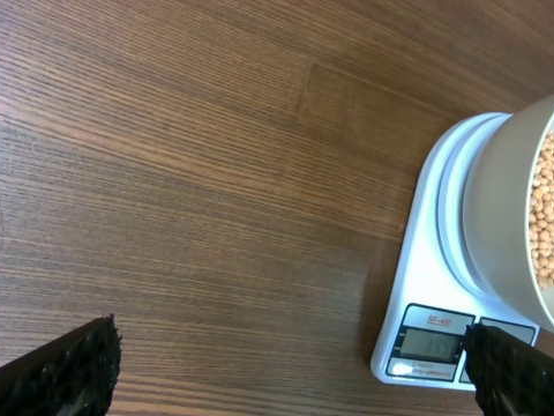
remaining stroke from the fingertips to the scale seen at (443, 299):
14.4 cm
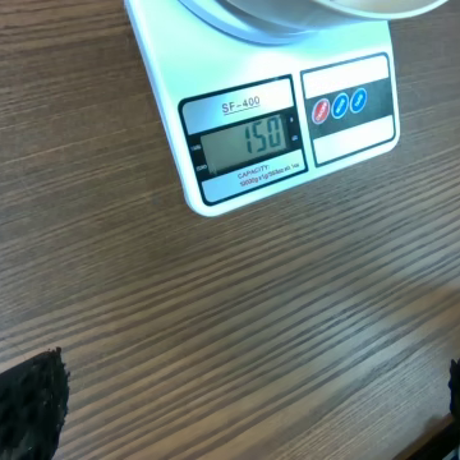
remaining stroke from the fingertips to the scale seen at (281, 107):
16.1 cm
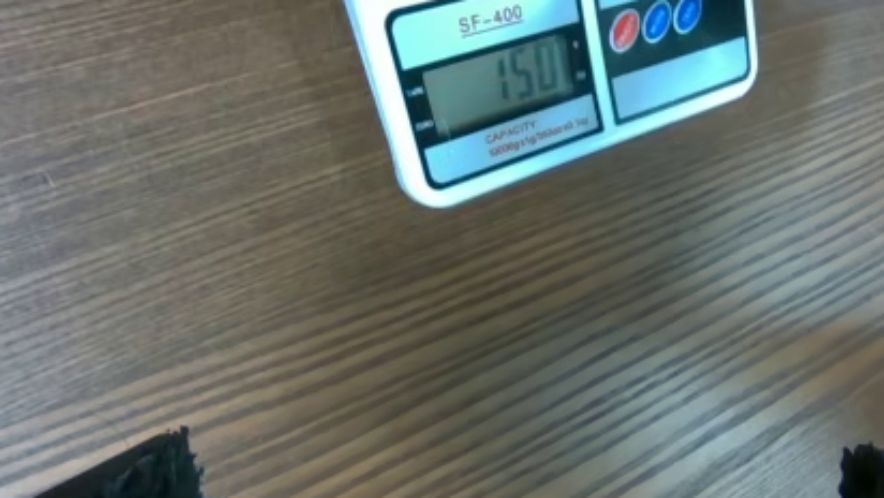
remaining stroke from the fingertips to the scale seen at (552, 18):
16.0 cm
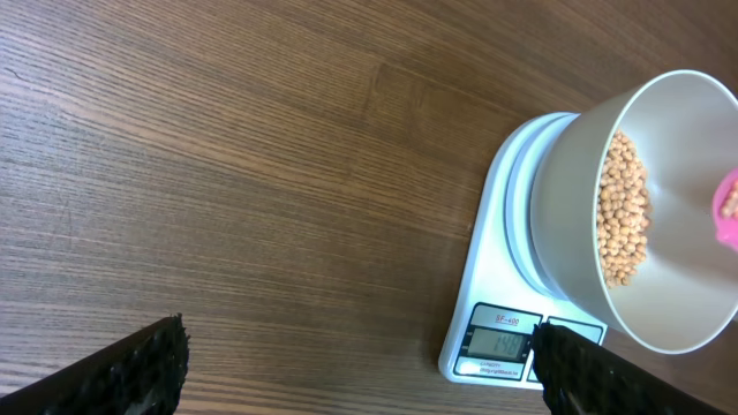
remaining stroke from the fingertips to the bowl seen at (675, 114):
18.7 cm
